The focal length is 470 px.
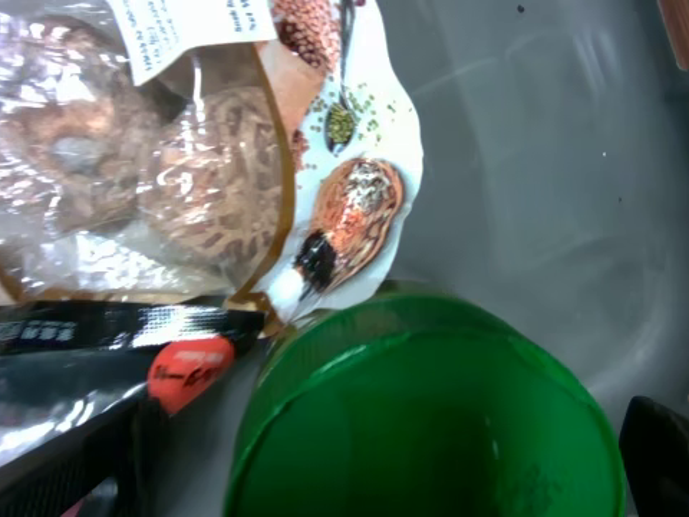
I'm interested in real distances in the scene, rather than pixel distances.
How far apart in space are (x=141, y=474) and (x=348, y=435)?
4.9 centimetres

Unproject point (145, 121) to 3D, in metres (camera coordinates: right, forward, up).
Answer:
(-0.048, 0.119, 0.034)

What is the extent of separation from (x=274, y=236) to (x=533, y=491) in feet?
0.269

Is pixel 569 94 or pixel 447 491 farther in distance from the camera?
pixel 569 94

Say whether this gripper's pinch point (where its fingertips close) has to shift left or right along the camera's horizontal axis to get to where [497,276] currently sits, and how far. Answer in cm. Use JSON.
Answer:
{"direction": "right", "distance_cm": 4.5}

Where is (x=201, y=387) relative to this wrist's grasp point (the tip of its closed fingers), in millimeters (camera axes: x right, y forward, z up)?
(-44, 27, 1)

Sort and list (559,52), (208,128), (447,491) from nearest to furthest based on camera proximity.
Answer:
(447,491) → (208,128) → (559,52)

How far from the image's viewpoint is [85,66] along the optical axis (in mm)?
120

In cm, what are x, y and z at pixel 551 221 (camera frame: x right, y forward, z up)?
(7.3, 15.8, 1.3)

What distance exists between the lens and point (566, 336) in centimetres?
16.1

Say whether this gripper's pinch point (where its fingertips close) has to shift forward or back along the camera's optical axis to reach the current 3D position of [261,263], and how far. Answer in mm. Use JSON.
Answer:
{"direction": "forward", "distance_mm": 30}

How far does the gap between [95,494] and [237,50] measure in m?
0.099

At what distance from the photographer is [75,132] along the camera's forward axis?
121 mm

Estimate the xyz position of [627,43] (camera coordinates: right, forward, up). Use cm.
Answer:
(9.5, 14.7, 7.2)

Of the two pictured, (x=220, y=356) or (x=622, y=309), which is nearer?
(x=220, y=356)

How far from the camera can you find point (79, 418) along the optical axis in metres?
0.115

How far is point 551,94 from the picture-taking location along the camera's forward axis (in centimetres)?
15.4

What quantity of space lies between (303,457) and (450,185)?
108mm

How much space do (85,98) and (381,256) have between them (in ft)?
0.275

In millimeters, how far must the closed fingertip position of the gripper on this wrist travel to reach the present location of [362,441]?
25

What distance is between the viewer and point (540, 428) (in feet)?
0.231

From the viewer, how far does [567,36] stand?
15.3cm

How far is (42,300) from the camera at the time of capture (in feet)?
0.393

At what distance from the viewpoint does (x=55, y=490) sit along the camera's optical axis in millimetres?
73

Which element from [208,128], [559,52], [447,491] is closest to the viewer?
[447,491]

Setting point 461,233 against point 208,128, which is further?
point 461,233

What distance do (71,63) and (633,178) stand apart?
176 millimetres
